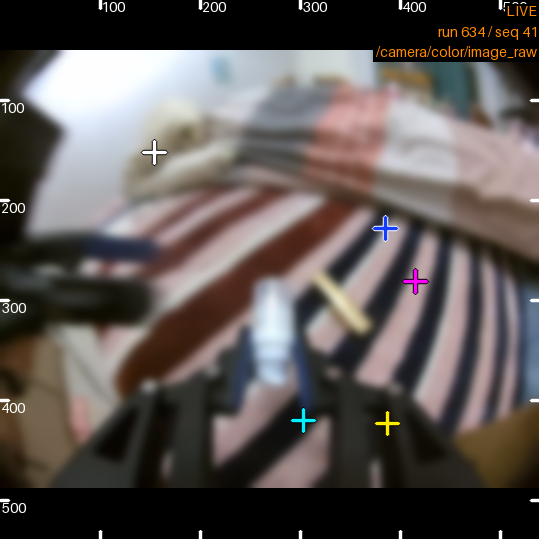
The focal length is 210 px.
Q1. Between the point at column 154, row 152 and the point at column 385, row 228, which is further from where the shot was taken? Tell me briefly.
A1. The point at column 154, row 152.

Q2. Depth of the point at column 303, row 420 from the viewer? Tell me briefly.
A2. 14.4 centimeters or so.

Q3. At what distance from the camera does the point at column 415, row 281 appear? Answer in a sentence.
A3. I'd say 22.5 centimeters.

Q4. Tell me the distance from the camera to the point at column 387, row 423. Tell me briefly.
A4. 5.1 centimeters.

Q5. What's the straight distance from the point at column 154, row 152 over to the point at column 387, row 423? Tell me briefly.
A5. Straight line: 71.2 centimeters.

